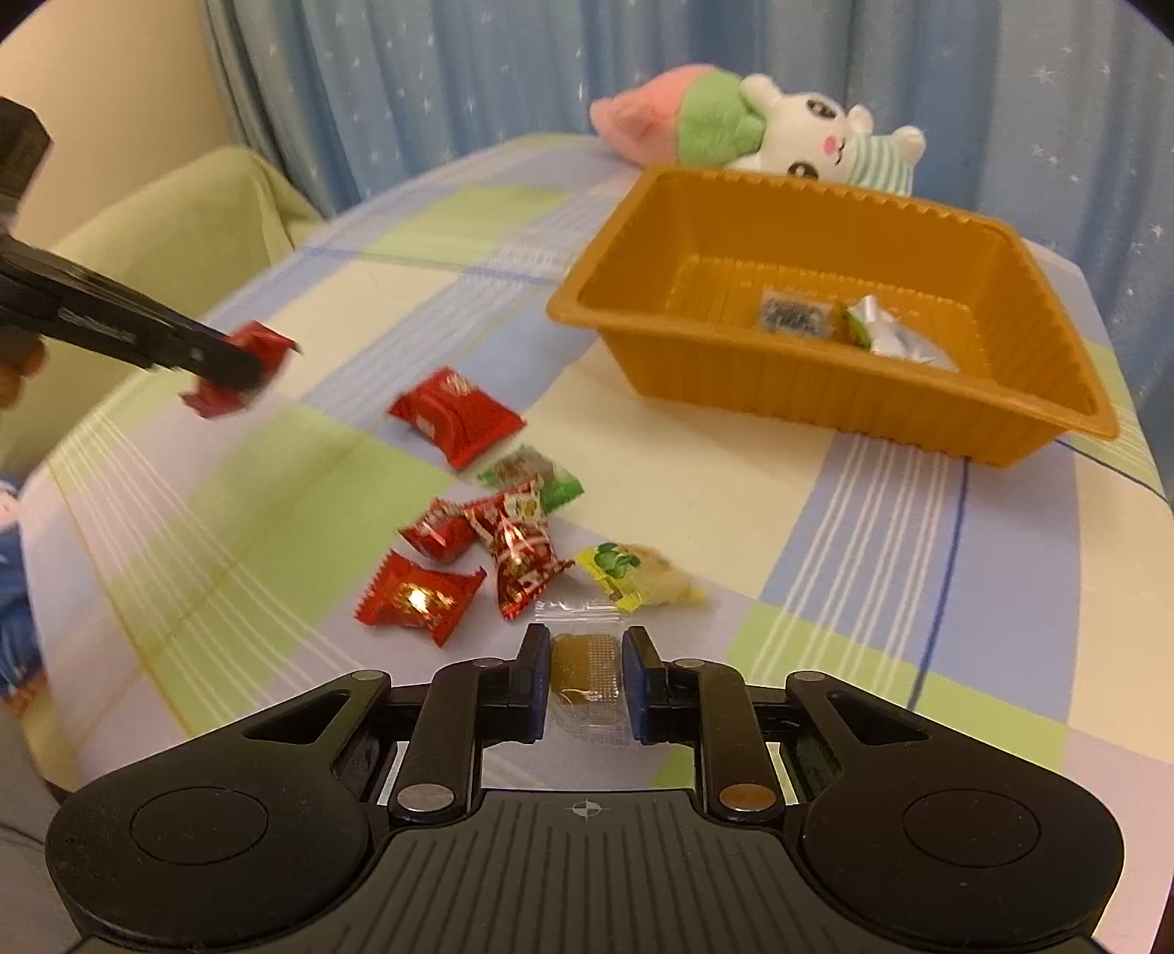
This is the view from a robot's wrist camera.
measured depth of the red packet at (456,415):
10.2 inches
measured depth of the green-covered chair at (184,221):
35.3 inches
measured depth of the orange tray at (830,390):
8.9 inches
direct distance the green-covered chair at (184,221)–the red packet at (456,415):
48.9 inches
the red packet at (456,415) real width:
1.4 inches
